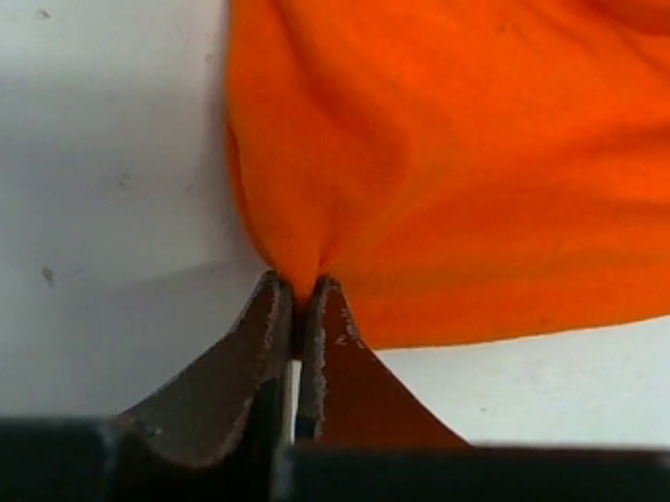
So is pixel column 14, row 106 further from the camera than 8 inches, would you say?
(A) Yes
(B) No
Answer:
B
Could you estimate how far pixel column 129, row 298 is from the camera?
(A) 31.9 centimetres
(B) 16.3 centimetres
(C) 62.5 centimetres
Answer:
B
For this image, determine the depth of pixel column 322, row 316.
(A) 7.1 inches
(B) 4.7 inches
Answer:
B
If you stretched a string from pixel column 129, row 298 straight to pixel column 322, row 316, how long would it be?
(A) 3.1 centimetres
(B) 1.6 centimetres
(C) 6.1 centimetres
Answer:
C
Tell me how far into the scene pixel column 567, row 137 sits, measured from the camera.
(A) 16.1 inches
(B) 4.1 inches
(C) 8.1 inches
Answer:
C
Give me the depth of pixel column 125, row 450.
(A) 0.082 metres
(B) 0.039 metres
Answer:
B
